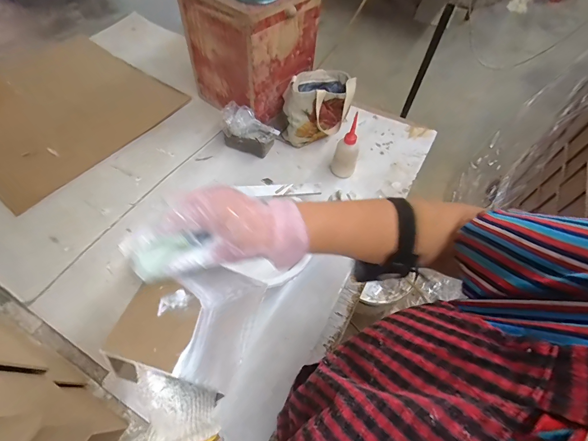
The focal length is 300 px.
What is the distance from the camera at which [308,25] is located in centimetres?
77.8

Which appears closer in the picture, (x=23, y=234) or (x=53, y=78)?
(x=23, y=234)

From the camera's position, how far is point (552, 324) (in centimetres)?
19.3

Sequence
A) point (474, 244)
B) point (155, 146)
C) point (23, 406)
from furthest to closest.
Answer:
1. point (155, 146)
2. point (23, 406)
3. point (474, 244)

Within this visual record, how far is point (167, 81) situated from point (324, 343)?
0.912 metres

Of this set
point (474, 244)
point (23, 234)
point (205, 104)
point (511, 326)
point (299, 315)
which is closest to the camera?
point (511, 326)

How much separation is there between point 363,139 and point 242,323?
28.59 inches

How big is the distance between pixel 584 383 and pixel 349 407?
0.450 ft

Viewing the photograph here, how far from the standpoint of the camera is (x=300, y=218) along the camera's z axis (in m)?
0.299

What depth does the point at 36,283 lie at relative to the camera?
2.034 ft

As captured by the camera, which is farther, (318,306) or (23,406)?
(318,306)

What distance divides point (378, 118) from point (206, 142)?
53.1cm

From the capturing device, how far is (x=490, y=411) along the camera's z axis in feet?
0.560

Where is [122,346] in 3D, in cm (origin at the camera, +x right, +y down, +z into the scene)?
(-13.8, 10.2, 24.5)

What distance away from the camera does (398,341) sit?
25.7cm

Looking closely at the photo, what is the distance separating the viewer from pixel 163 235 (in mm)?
255

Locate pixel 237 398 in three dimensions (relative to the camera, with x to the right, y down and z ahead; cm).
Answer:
(-9.9, 31.4, 53.5)

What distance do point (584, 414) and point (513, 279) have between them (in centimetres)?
10.6

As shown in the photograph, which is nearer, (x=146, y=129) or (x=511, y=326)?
(x=511, y=326)

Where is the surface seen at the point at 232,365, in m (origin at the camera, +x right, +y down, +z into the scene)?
(-0.054, 0.129, 0.269)

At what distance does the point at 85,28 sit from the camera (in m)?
2.083

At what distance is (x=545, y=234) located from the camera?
234 millimetres

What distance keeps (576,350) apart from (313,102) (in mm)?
717
